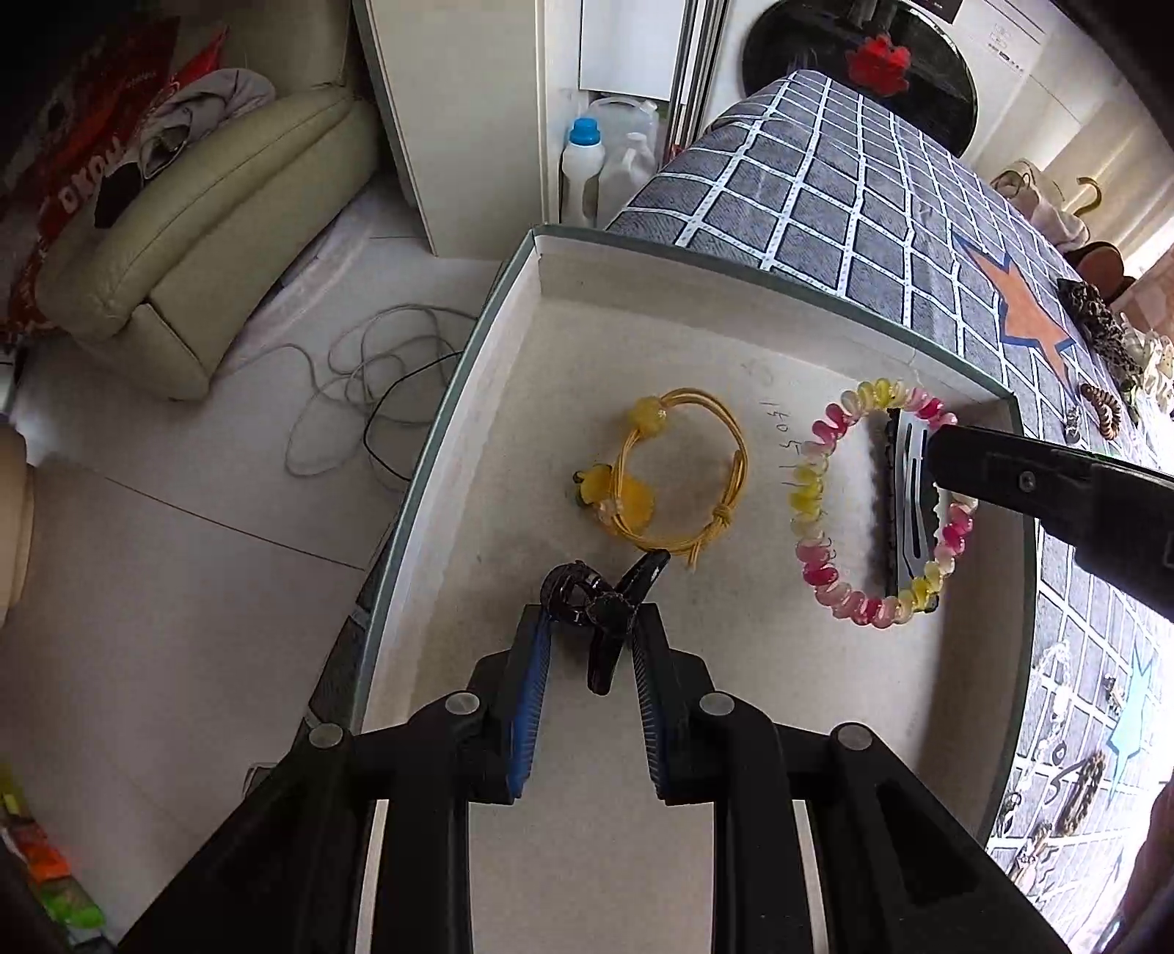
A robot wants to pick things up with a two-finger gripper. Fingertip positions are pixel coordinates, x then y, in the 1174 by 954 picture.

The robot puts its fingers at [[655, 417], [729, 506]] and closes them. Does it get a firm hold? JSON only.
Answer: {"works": false, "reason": "too_narrow"}

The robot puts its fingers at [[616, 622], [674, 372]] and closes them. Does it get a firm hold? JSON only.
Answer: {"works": true}

